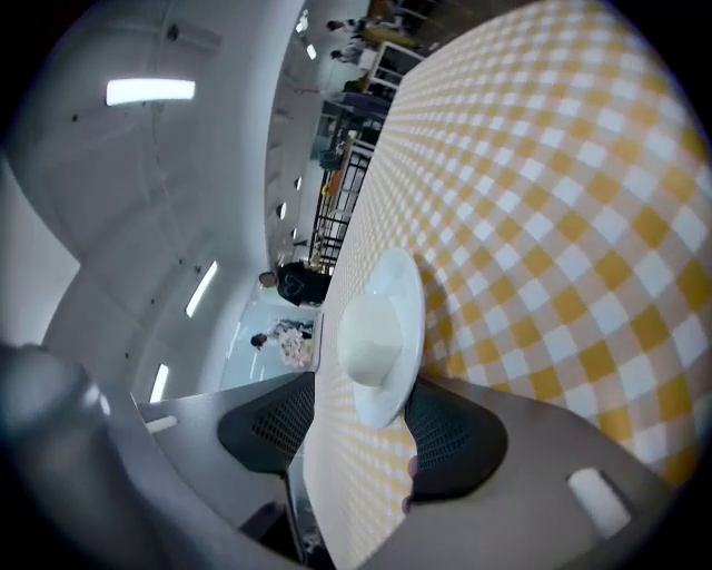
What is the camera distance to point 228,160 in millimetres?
2131

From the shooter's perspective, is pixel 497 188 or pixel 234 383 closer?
pixel 497 188

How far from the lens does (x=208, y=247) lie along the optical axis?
10.128 ft

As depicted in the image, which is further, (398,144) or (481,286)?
(398,144)

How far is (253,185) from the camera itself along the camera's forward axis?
8.573 feet

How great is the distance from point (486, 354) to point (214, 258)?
4893 mm

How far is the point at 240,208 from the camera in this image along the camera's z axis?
2.901m

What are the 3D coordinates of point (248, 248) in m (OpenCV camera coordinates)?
(-2.713, -0.992, 3.710)

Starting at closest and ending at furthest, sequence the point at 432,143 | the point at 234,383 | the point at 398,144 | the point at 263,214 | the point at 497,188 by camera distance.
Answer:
1. the point at 497,188
2. the point at 432,143
3. the point at 398,144
4. the point at 234,383
5. the point at 263,214

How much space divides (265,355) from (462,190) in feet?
12.566

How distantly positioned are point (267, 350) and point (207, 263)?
2.472 metres

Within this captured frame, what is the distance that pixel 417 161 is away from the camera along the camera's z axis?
15.6 centimetres

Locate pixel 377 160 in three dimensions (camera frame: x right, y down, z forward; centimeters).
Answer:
(4.5, -28.3, 31.8)

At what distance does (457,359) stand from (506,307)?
0.129 ft

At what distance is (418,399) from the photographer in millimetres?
89

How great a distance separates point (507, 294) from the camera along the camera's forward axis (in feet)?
0.205

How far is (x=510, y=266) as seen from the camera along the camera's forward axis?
0.207ft
